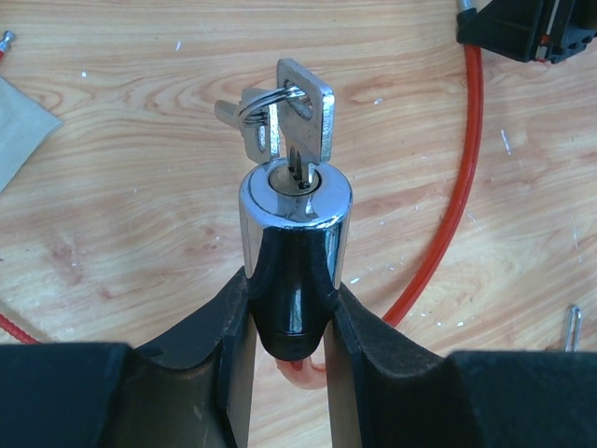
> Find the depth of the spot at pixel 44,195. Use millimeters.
It's roughly 242 mm from the lens.
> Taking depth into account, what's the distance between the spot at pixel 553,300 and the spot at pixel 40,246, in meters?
0.480 m
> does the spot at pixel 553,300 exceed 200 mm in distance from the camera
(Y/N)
Y.
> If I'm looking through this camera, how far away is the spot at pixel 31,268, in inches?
It's 9.4 in away.
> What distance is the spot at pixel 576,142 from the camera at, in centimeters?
Approximately 45.5 cm.
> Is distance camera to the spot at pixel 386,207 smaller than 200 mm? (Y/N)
N.
